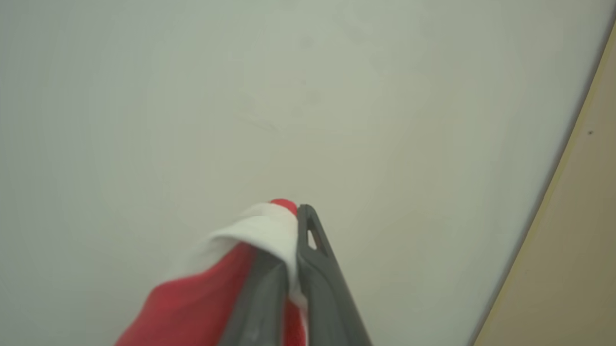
Operator: Checking: how far is the point at column 188, row 129 from my camera right now? Answer in centimeters. No need to be exact.
Robot: That's 45 cm.
Operator: What is the depth value of the point at column 302, row 144? Answer in centimeters. No need to be exact.
Robot: The depth is 47 cm.
Operator: At what distance from the camera does the point at column 319, row 126 appear? Answer in centimeters. No need to be exact.
Robot: That's 47 cm.
Operator: Report the depth value at the point at column 174, row 172. Answer in centimeters. No need to be exact.
Robot: Around 45 cm.
Operator: How much distance lies between the point at column 319, row 126 and the point at column 326, row 8, point to point? Answer in centimeters. No need to be exact.
Robot: I get 17 cm.
